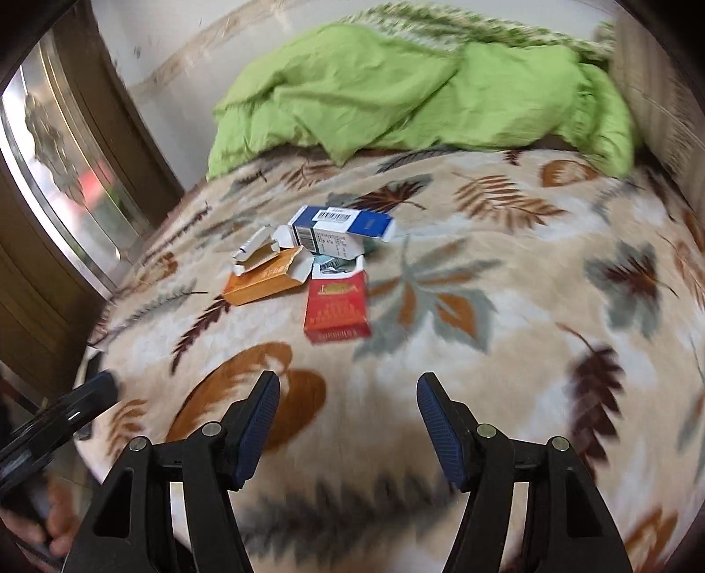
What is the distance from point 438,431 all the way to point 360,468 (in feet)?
0.331

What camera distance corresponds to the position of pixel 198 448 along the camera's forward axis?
63 millimetres

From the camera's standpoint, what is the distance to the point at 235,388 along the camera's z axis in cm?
22.4

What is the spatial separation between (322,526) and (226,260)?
0.349 m

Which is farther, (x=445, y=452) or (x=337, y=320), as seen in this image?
(x=337, y=320)

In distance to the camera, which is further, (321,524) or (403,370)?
(403,370)

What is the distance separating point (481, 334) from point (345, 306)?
11.7 centimetres

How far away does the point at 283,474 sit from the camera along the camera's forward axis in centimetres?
16.6

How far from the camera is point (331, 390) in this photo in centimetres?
20.5

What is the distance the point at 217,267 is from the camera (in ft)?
1.181

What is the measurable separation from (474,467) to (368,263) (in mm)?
244

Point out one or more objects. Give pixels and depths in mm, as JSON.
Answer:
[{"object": "orange box", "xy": [262, 282], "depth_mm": 262}, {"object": "red cigarette pack", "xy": [337, 309], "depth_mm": 233}, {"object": "blue-and-white box", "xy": [344, 232], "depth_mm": 251}, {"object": "crumpled green quilt", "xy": [397, 93], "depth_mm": 380}, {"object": "torn white carton", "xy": [256, 249], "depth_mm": 254}]

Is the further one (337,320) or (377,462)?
(337,320)

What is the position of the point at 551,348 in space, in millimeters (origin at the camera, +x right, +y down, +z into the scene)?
(162, 35, 168)

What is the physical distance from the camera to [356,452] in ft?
0.549

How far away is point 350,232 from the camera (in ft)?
0.816

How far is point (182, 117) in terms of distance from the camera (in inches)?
29.50

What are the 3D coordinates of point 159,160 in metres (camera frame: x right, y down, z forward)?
(-0.782, -0.598, 0.801)
